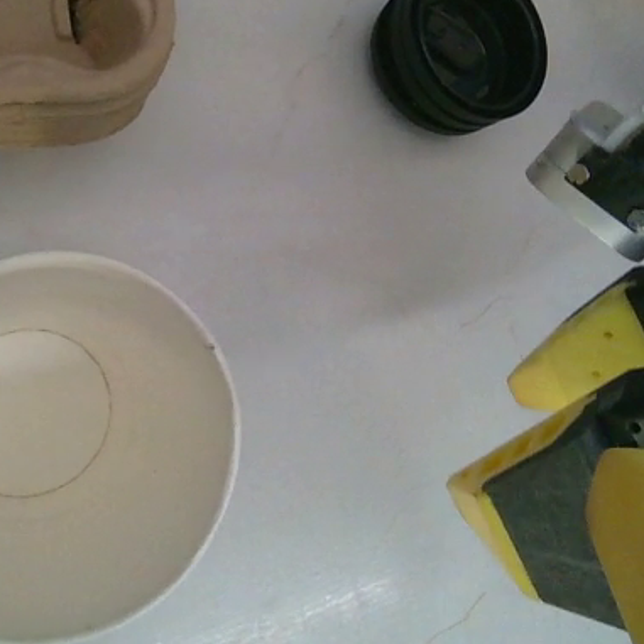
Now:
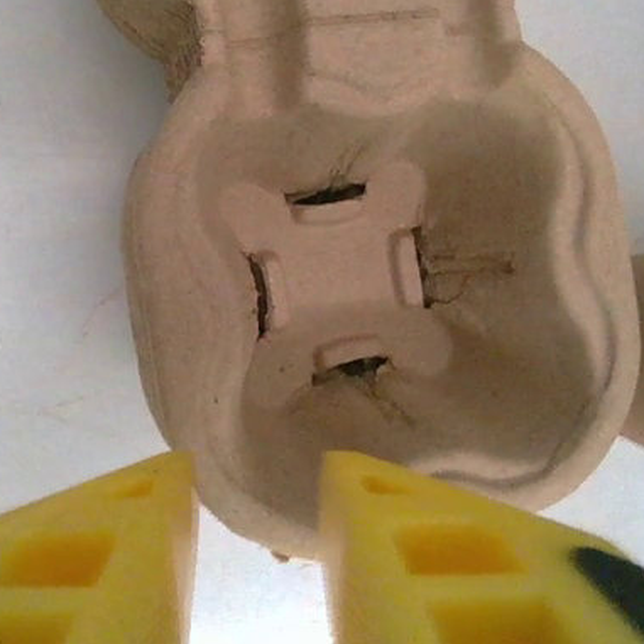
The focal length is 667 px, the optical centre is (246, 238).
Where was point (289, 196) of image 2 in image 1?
out of view
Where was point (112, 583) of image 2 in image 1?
on the gripper
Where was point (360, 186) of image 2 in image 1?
out of view
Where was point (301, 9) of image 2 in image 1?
out of view
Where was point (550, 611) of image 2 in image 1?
on the gripper
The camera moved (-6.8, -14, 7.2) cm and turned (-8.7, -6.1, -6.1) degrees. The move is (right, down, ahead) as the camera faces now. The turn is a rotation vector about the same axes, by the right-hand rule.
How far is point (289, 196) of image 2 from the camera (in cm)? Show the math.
Match in image 1: out of view, so can't triangulate
Estimated depth: about 16.9 cm
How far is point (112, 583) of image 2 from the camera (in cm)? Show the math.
Match in image 1: it moves with the camera, so can't triangulate
Estimated depth: about 6.0 cm
